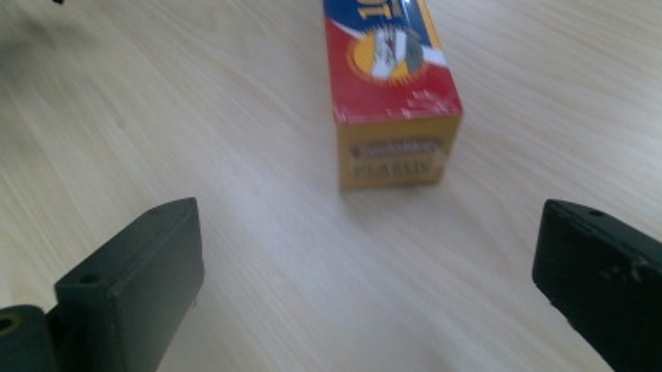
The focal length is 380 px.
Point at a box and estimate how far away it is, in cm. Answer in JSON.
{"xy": [398, 109], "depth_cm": 14.8}
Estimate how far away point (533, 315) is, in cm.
15.4
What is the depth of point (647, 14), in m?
0.25
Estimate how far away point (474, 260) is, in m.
0.17
